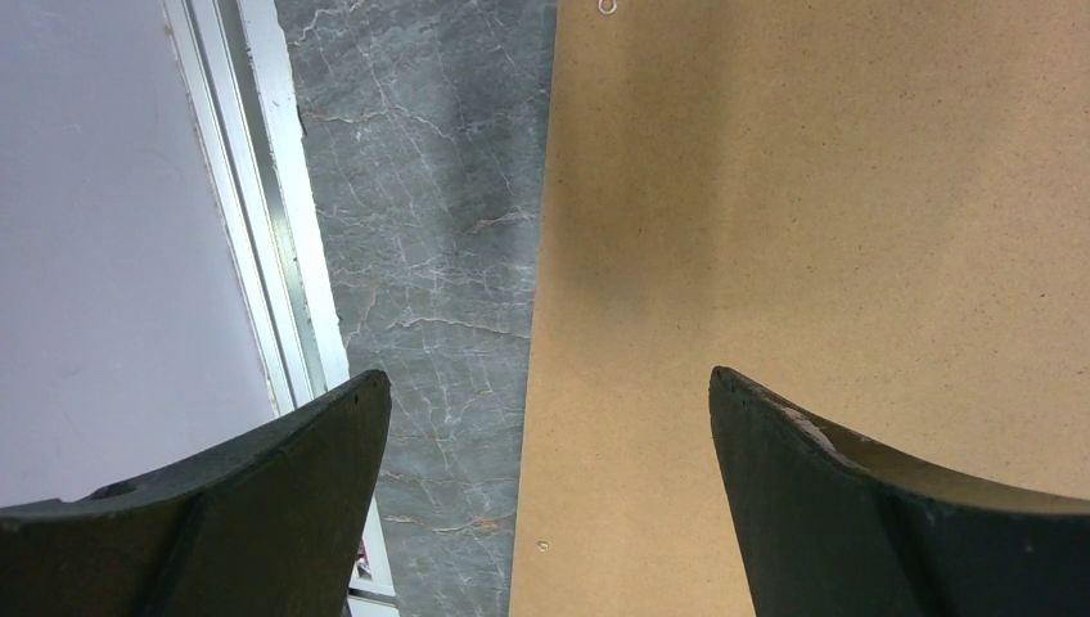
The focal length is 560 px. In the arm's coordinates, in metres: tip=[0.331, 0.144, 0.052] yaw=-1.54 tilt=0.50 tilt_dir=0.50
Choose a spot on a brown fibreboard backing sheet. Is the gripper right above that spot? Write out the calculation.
Brown fibreboard backing sheet: at (815, 211)
Going straight down, the gripper lands at: (576, 317)
Offset right in the picture ~ 0.066 m
Offset up in the picture ~ 0.040 m
Picture right, in the arm's axes = (cos(yaw), sin(yaw)) = (cos(-1.54), sin(-1.54)) = (0.031, -1.000)
Picture up, in the arm's axes = (-sin(yaw), cos(yaw)) = (1.000, 0.031)
Move = offset right * picture right + offset up * picture up = 0.066 * (0.031, -1.000) + 0.040 * (1.000, 0.031) = (0.042, -0.065) m
New position = tip + move = (0.331, 0.144) + (0.042, -0.065) = (0.373, 0.079) m
Distance to move = sqrt(0.042**2 + (-0.065)**2) = 0.077 m
Lined up (within 0.02 m)? 0.077 >= 0.02, so no
